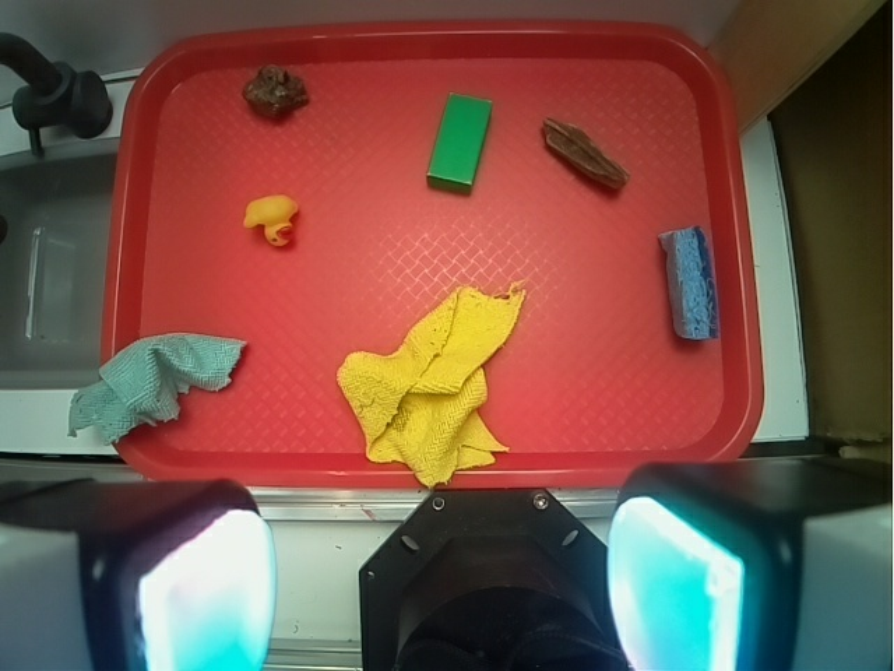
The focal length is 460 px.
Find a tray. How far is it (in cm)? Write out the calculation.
Pixel: (152, 168)
Endpoints: (108, 258), (751, 253)
Size in the image = √((751 − 108)² + (258 − 253)²) = 643 px
Actual size ≈ 41.1 cm
Distance = focal length × actual size / size in the image = 460 × 41.1 / 643 = 29.4 cm
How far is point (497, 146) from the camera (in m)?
0.304
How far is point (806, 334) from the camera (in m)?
0.293
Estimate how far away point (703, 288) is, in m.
0.272
